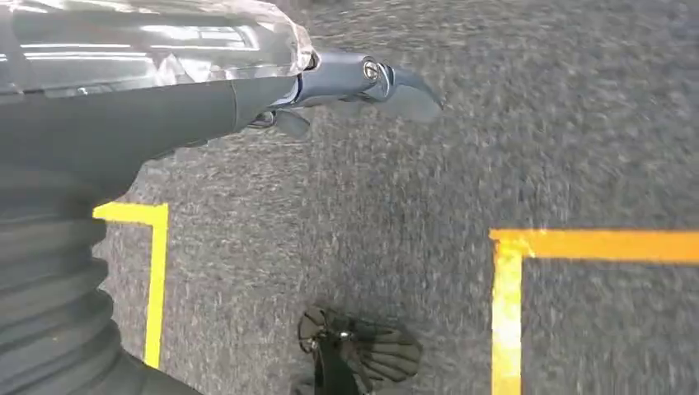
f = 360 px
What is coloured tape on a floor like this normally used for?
Marking out areas or positions
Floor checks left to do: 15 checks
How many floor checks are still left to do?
15 checks
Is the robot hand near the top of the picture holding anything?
No, the hand near the top doesn't appear to be holding anything.
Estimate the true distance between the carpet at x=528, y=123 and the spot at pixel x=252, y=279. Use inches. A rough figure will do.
10 inches
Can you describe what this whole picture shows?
The view looks down on a speckled grey carpet with corners of yellow and orange tape on it. A grey robotic hand with a clear covering and a dark ribbed sleeve reaches in from the left. A dark, ridged object is visible at the bottom near the middle.
